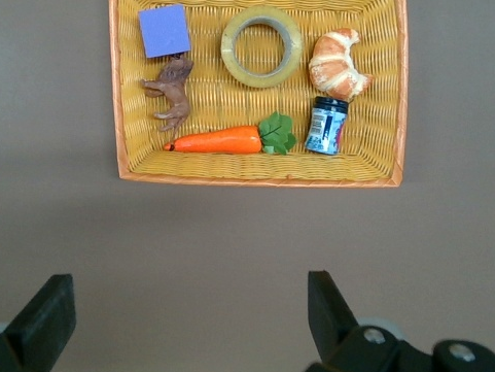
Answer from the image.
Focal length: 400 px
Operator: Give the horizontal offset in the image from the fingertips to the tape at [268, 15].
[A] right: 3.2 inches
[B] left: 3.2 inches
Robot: [A] right: 3.2 inches
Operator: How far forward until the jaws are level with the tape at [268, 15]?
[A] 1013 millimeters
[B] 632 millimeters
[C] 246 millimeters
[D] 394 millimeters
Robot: [D] 394 millimeters
